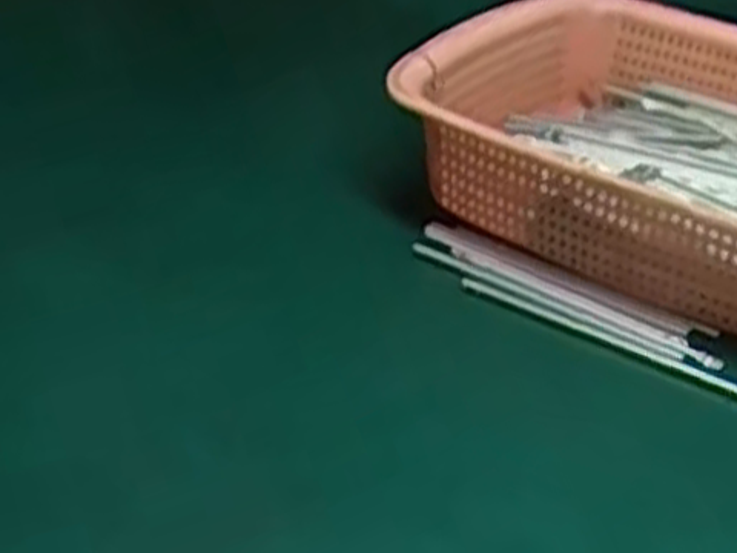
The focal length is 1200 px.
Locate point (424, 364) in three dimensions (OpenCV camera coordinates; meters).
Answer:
(0.024, 0.037, 0.507)

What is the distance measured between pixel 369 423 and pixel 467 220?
6.82 inches

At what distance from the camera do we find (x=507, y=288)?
0.57 m

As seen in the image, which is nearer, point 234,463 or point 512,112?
point 234,463

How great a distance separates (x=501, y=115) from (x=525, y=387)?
265 millimetres

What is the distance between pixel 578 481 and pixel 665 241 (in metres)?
0.14

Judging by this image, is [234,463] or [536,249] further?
[536,249]

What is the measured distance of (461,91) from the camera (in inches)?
26.90

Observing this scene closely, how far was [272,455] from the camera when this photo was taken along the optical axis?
465 millimetres

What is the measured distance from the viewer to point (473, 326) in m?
0.54

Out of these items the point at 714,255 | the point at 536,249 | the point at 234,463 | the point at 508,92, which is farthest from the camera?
the point at 508,92

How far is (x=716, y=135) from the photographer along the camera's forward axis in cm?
66.2

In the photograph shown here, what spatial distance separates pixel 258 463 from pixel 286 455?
1.1 centimetres

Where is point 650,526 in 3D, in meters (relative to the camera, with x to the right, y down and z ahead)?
(0.103, 0.091, 0.435)

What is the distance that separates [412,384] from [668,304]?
0.14 meters

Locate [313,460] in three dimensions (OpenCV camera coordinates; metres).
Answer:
(-0.021, 0.070, 0.460)

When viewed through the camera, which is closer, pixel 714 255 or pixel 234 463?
pixel 234 463

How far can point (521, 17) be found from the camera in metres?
0.70

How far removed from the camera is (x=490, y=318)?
545mm

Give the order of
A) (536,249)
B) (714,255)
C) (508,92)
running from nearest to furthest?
(714,255)
(536,249)
(508,92)

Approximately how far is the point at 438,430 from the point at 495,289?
0.12 m

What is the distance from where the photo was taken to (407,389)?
493mm

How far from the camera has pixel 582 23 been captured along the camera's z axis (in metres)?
0.71
